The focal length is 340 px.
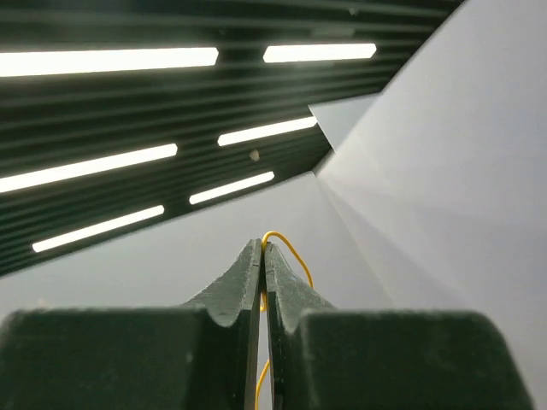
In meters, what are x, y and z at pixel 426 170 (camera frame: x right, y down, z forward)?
(0.327, -0.078, 0.684)

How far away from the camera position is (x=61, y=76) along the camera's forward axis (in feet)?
5.202

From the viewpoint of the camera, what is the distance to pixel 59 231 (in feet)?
9.175

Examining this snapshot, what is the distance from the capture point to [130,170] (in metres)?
2.591

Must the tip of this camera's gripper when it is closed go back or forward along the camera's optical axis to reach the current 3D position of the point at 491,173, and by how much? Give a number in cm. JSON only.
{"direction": "forward", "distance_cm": 42.9}

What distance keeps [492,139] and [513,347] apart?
0.433 m

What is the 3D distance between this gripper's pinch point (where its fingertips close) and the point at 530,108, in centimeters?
55.1

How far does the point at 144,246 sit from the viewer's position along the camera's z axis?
2.438ft

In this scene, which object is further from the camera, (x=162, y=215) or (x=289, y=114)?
(x=162, y=215)

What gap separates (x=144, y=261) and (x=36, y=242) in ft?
8.553

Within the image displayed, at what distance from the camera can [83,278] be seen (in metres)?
0.666

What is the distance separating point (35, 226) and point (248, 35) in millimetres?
2133

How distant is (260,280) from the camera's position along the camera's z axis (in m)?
0.103

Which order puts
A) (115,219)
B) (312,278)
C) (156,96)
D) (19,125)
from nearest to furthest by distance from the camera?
(312,278) → (19,125) → (156,96) → (115,219)

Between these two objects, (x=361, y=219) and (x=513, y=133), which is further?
(x=361, y=219)

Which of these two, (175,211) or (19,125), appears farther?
(175,211)

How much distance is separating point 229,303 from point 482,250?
714 mm

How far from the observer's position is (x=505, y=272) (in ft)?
2.047

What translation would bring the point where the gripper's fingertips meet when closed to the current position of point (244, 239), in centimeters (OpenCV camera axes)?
(-5.4, 6.1, 70.0)

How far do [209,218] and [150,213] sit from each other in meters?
2.652

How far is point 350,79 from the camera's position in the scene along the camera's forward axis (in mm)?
3162

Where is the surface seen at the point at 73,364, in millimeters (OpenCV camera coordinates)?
(-18, 14, 30)

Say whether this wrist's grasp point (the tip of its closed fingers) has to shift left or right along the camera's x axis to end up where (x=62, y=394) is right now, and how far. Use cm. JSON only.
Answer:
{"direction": "left", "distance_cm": 1.7}

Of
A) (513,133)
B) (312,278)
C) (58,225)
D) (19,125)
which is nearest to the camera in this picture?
(513,133)

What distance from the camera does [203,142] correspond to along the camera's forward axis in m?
2.785

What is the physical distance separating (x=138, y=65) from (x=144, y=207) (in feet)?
5.680

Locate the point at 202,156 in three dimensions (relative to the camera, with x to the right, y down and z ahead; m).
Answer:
(-0.569, -0.459, 2.996)
